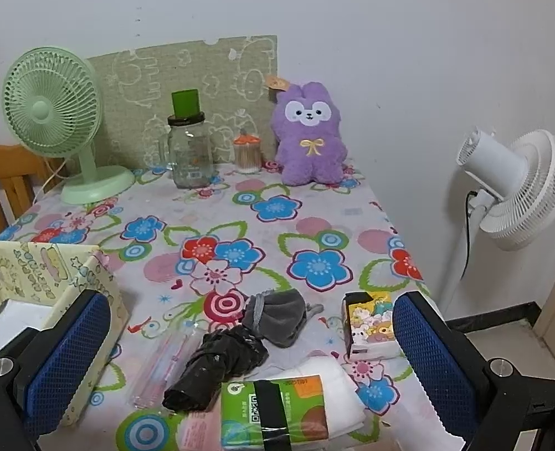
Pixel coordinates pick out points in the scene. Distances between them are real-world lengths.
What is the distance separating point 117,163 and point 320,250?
0.575 m

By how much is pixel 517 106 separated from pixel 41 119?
3.623 feet

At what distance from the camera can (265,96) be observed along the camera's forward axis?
0.705 m

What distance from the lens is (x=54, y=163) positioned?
71.7 cm

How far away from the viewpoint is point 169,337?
323 mm

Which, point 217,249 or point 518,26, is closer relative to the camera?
point 217,249

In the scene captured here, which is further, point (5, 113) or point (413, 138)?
point (413, 138)

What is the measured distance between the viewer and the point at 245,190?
2.083 ft

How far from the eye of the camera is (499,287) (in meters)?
1.031

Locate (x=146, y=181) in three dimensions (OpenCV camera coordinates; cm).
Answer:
(-28.3, -9.3, 69.7)

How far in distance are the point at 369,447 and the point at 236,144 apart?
55.6 centimetres

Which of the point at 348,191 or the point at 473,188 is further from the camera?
the point at 473,188

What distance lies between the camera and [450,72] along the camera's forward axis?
0.679 metres

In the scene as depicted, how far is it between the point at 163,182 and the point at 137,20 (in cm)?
37.2

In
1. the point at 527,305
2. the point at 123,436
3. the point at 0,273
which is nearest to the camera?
the point at 123,436

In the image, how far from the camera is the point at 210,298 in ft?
1.252

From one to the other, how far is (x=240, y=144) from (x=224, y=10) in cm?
29.6

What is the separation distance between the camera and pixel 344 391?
0.800 feet

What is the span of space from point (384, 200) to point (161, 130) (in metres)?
0.570

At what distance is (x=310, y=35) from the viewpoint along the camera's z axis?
0.641 meters

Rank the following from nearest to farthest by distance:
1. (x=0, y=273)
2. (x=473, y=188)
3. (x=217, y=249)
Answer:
(x=0, y=273), (x=217, y=249), (x=473, y=188)

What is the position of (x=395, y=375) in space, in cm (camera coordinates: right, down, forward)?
(10.9, 13.8, 27.8)

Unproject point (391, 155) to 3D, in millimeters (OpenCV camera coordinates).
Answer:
(277, -164, 778)
